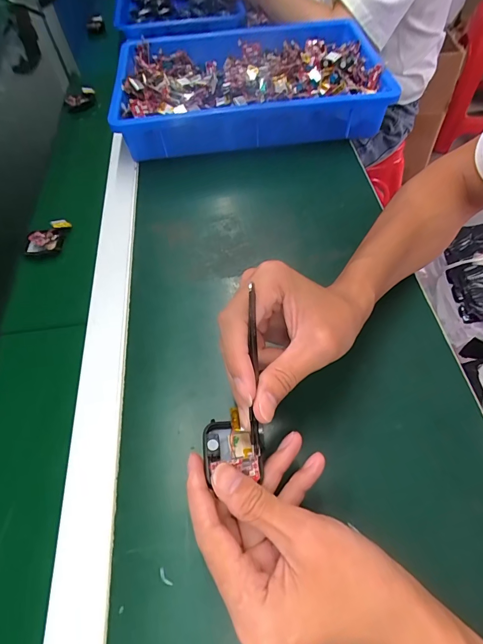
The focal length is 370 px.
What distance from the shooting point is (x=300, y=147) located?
499mm

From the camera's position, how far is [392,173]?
1.029 meters

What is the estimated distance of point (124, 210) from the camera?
18.68 inches

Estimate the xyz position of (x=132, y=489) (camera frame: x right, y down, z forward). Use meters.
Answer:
(-0.084, 0.129, 0.283)

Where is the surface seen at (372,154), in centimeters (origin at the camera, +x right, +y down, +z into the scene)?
(31.4, -40.2, 88.0)

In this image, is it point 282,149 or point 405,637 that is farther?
point 282,149

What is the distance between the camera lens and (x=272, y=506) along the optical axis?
0.672 ft

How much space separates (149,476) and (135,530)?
0.123 ft

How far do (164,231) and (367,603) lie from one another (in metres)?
0.385

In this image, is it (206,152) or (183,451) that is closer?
(183,451)

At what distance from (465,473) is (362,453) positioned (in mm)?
72

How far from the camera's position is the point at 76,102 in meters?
0.615

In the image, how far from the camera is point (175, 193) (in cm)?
48.1

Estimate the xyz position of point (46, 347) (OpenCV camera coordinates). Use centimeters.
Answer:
(-20.3, 2.7, 38.0)

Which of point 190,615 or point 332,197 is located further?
point 332,197

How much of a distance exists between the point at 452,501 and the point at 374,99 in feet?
1.513

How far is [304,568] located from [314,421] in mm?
135

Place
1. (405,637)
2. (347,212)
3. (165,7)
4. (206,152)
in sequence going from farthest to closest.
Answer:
(165,7), (206,152), (347,212), (405,637)

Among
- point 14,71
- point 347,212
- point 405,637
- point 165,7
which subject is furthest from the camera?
point 14,71

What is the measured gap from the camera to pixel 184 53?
583 mm

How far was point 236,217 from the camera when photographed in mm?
441

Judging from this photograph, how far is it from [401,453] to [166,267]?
0.291m

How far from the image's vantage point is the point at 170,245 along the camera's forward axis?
0.426 m
